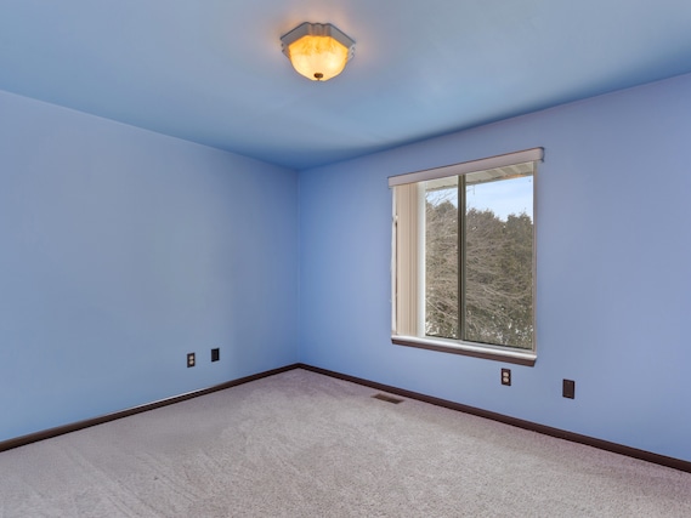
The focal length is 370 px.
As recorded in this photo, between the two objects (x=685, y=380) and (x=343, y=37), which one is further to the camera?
(x=685, y=380)

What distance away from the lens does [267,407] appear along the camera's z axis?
3035mm

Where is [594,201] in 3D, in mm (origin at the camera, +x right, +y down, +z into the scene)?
(1591, -364, 2370)

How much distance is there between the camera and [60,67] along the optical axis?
6.65ft

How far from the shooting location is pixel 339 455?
224 cm

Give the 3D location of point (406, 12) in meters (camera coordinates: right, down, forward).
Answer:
(0.25, -1.02, 1.55)

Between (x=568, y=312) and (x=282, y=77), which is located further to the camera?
(x=568, y=312)

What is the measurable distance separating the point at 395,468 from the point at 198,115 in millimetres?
2622

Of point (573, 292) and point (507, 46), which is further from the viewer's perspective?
point (573, 292)

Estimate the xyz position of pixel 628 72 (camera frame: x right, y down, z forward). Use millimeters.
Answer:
(1554, -1026, 2034)

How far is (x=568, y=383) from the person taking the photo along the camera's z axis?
2442 mm

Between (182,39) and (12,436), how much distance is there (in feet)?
8.46

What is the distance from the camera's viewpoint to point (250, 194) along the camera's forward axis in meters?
3.77

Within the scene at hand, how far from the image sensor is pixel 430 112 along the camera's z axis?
257 centimetres

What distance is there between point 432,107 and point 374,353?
7.20 ft

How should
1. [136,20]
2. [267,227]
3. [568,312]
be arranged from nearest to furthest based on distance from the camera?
[136,20], [568,312], [267,227]

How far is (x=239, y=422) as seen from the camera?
8.96 feet

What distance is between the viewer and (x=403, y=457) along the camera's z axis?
2.21m

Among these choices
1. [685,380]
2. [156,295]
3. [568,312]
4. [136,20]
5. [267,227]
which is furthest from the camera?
[267,227]

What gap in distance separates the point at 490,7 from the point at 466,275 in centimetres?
214

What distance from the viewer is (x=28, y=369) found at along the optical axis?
95.3 inches

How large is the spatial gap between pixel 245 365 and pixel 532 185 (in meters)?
3.02

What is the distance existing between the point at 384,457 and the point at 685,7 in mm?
2592
